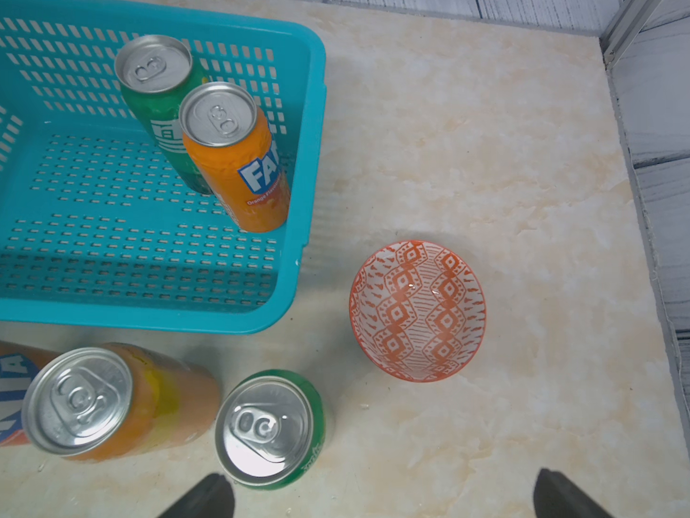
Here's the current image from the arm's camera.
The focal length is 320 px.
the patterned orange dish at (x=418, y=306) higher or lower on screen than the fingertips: higher
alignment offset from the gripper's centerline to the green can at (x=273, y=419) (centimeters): left: 6.5, down: 5.2
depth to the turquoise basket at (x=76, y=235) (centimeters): 31.3
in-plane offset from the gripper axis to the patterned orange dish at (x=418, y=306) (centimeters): right: 3.0, down: 6.0
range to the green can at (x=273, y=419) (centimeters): 18.1
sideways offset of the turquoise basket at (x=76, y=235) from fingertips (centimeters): left: 30.6
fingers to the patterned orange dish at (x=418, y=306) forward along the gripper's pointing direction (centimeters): 21.1
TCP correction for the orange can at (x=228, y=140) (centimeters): left: 11.3, up: 7.9
